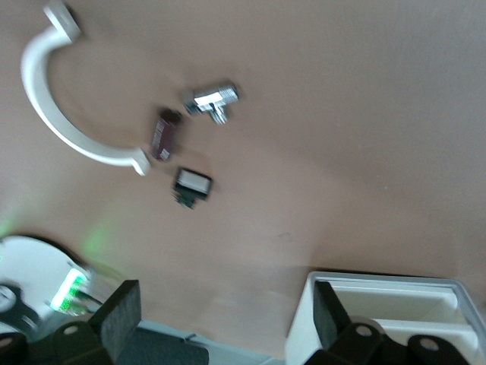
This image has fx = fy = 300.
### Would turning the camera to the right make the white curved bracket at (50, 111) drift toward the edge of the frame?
yes

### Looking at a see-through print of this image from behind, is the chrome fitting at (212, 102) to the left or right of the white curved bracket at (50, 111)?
left

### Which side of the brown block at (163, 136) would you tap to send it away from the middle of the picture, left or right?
right

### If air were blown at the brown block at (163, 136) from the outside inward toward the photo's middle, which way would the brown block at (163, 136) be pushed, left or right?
right

